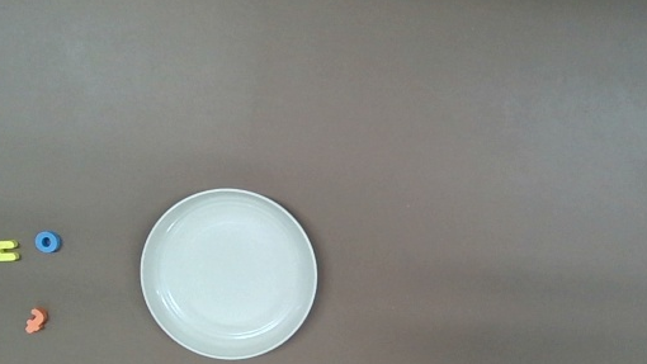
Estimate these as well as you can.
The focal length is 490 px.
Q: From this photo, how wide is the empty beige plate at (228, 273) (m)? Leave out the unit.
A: 0.201
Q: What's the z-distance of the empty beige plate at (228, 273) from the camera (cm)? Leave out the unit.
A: 57.1
